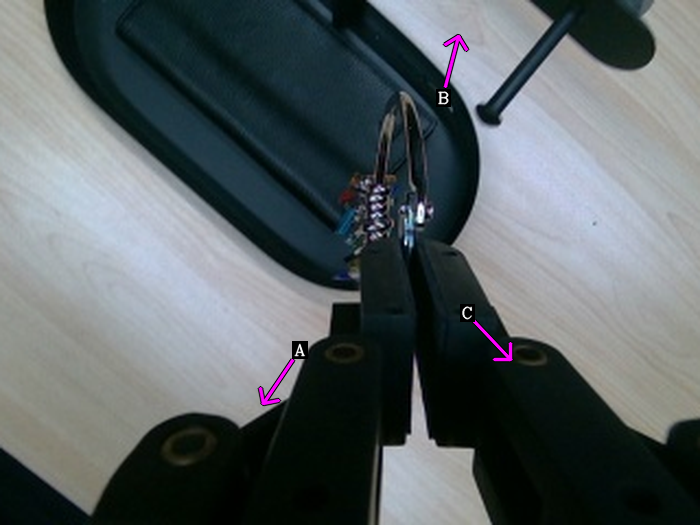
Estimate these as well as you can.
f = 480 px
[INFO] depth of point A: 13 in
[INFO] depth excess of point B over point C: 9 in
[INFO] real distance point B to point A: 11 in
